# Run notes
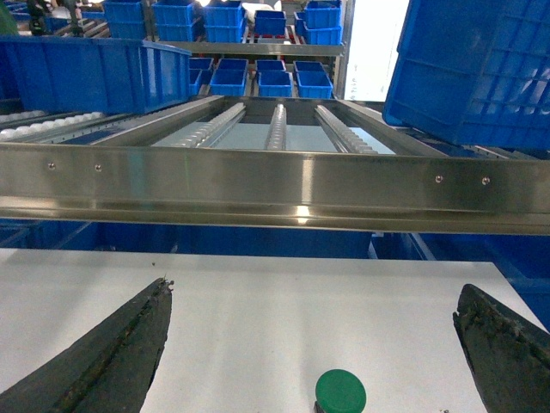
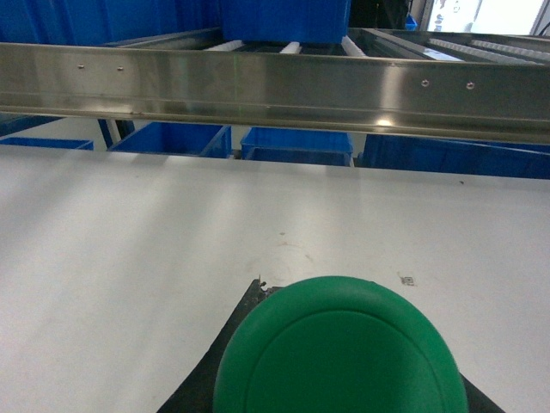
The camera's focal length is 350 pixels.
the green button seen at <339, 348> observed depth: 0.068 metres
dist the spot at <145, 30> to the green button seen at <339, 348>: 0.790 metres
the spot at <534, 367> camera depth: 0.310 metres
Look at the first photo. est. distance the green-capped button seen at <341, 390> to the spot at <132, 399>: 0.221 metres
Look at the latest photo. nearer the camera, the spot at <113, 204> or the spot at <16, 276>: the spot at <16, 276>
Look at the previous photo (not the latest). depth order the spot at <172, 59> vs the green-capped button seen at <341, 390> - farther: the spot at <172, 59>
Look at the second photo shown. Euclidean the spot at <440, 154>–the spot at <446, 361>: 0.839 metres
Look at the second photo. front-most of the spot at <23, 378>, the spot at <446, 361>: the spot at <446, 361>
